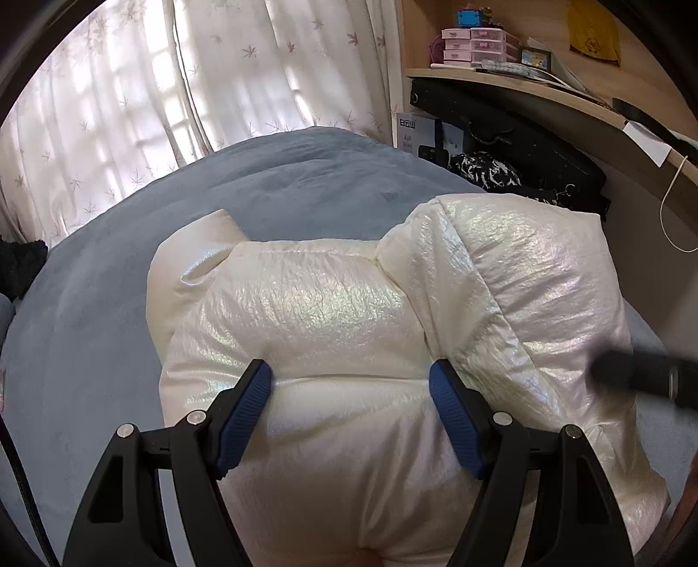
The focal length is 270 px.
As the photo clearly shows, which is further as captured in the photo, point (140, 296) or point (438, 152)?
point (438, 152)

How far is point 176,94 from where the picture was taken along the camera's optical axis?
668 millimetres

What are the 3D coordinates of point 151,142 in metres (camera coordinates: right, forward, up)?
(-0.805, 0.746, 0.631)

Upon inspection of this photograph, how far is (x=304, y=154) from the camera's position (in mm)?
595

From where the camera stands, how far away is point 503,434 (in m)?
0.064

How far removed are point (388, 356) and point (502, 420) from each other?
62 millimetres

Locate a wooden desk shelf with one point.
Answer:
(545, 87)

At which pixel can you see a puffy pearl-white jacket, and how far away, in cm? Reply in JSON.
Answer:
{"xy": [326, 306], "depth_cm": 13.3}

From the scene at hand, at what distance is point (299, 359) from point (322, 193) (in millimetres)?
353

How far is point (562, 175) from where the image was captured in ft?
1.695

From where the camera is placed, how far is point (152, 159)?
2.608 feet

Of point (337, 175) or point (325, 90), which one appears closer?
point (337, 175)

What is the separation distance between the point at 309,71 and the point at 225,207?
34.05 inches

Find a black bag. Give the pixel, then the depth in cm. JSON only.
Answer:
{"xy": [502, 130], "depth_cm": 60.1}

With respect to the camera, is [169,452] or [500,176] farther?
[500,176]

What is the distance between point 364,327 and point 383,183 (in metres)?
0.363

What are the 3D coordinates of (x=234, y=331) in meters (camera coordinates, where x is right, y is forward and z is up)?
(-0.059, 0.131, -0.018)

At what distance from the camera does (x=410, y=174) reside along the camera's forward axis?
449 millimetres

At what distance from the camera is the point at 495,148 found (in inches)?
26.85

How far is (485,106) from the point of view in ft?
1.969

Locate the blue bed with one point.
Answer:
(109, 306)
